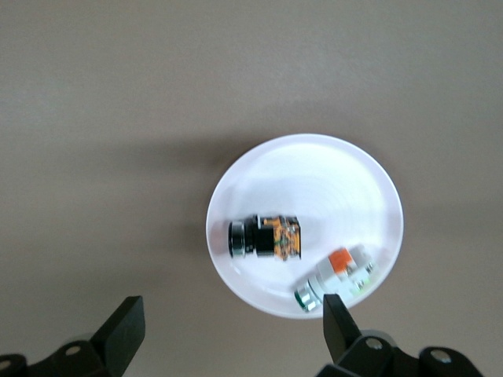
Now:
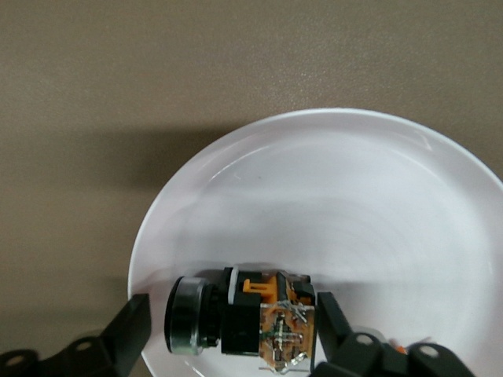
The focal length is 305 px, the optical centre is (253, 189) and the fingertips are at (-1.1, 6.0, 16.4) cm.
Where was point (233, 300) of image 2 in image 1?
[260, 227]
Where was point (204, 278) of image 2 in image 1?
[243, 221]
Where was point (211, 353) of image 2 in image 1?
[251, 257]
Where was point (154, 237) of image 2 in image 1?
[216, 203]
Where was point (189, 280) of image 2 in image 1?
[236, 222]
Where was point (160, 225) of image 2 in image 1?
[219, 196]
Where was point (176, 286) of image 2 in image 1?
[230, 226]
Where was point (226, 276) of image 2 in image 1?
[255, 217]
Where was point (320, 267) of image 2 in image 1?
[301, 211]
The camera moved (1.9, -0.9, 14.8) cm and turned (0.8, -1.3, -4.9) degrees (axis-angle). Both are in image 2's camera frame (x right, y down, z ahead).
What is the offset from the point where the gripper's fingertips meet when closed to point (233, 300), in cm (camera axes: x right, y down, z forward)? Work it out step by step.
In image 1: (260, 227)
Lens distortion: small
With the camera's turn undone = (260, 227) rotated by (-0.8, 1.3, 4.9) degrees = (263, 232)
Parallax in y = 232 − 300 = -68 px
Pixels from centre = 232 − 189 = 43 px
Depth = (focal length × move down − pixels from centre × move ahead) ÷ parallax = (305 × (-0.9) − 43 × 14.8) ÷ (-68) = (-274.5 − 636.4) ÷ (-68) = -910.9 ÷ (-68) = 13.4 cm
Right of the camera = (x − centre x) × depth ÷ focal length = (233 − 253) × 13.4 ÷ 305 = -0.9 cm
Down from the camera = (y − centre y) × depth ÷ focal length = (300 − 189) × 13.4 ÷ 305 = 4.9 cm
Offset = (right, down, depth) − fingertips = (-0.9, 4.9, 13.4) − (-1.1, 6.0, 16.4) = (0.2, -1.1, -3.0) cm
Between the fingers? maybe
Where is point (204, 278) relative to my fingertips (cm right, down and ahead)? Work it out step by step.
In image 1: (243, 221)
Lens distortion: small
With the camera's turn undone = (243, 221) rotated by (-0.8, 1.3, 4.9) degrees = (247, 225)
Parallax in y = 225 − 278 = -53 px
Pixels from centre = 225 − 189 = 36 px
Depth = (focal length × move down − pixels from centre × move ahead) ÷ parallax = (305 × (-0.9) − 36 × 14.8) ÷ (-53) = (-274.5 − 532.8) ÷ (-53) = -807.3 ÷ (-53) = 15.2 cm
Right of the camera = (x − centre x) × depth ÷ focal length = (204 − 253) × 15.2 ÷ 305 = -2.4 cm
Down from the camera = (y − centre y) × depth ÷ focal length = (278 − 189) × 15.2 ÷ 305 = 4.4 cm
Offset = (right, down, depth) − fingertips = (-2.4, 4.4, 15.2) − (-1.1, 6.0, 16.4) = (-1.3, -1.6, -1.2) cm
Between the fingers? maybe
